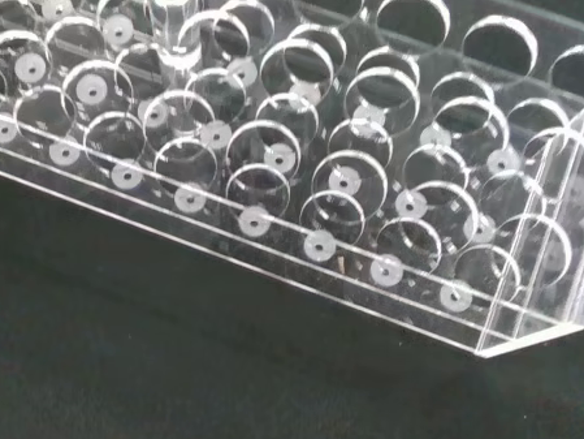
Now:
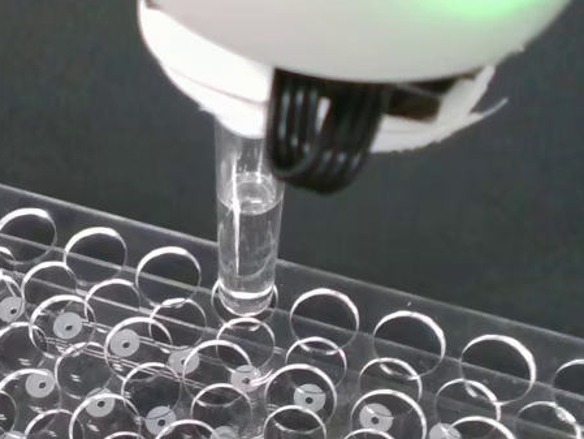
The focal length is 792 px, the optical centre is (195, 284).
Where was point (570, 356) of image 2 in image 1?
[484, 13]
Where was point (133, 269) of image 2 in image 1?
out of view
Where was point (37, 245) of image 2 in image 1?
out of view
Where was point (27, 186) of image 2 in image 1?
out of view
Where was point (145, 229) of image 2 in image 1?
out of view
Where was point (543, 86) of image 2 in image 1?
out of view
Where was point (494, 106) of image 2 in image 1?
out of view
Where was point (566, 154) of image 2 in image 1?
out of view
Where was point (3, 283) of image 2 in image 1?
out of view
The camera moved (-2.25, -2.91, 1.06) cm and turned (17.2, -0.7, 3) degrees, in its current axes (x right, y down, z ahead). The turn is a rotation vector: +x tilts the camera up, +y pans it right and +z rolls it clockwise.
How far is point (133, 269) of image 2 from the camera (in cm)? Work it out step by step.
Same point in image 1: out of view, so can't triangulate
Depth by eye ≈ 24.7 cm
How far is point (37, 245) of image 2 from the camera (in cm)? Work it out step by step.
Same point in image 1: out of view, so can't triangulate
Depth by eye ≈ 26.3 cm
